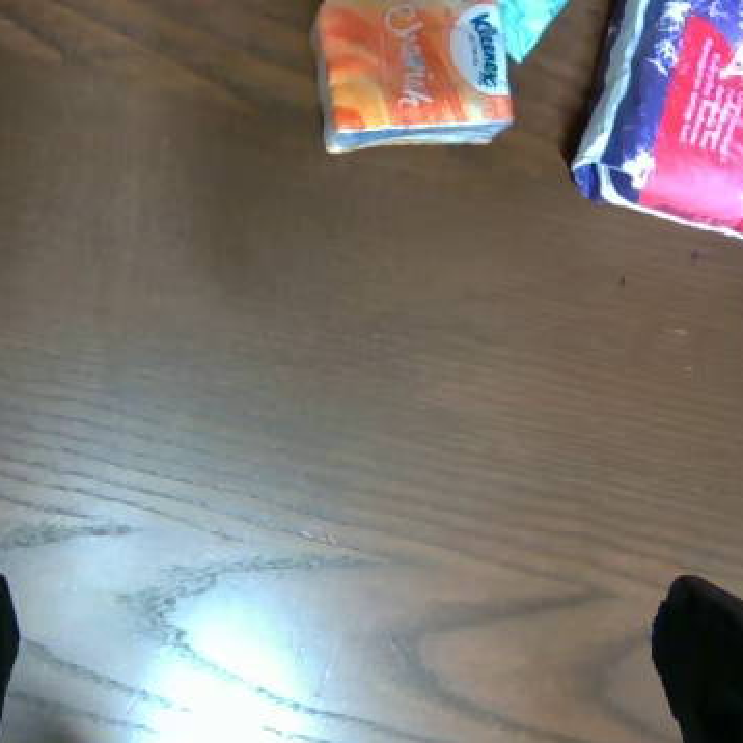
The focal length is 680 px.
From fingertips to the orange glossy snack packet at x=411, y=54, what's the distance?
The gap is 22.6 cm.
